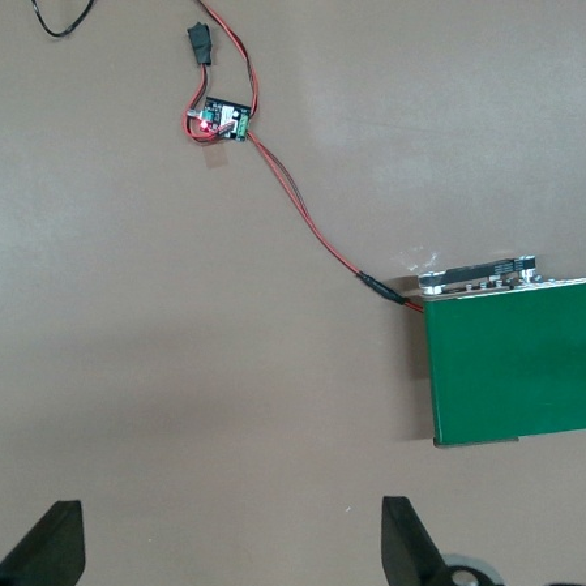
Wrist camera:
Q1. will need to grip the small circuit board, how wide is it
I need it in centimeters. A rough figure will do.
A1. about 3 cm

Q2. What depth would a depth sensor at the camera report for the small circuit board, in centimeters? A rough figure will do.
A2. about 52 cm

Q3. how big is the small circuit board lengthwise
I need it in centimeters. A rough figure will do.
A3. about 5 cm

